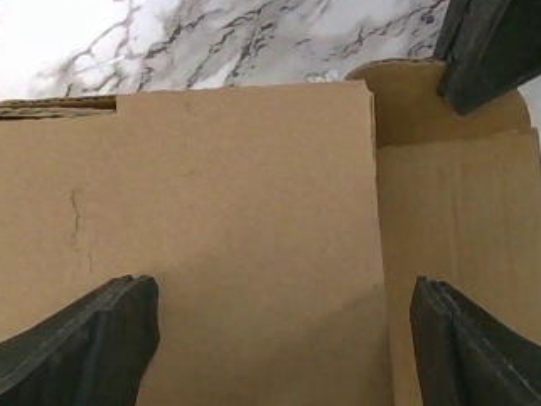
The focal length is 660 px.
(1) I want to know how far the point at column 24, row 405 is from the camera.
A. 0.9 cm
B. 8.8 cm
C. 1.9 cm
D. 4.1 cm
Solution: B
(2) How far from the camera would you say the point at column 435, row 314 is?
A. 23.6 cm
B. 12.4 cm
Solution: B
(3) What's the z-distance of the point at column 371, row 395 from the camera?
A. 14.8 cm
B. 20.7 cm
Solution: A
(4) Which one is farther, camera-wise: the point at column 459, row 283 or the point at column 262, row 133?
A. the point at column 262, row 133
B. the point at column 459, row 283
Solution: B
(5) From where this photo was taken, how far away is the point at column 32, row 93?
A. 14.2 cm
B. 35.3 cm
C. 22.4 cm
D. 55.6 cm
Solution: C
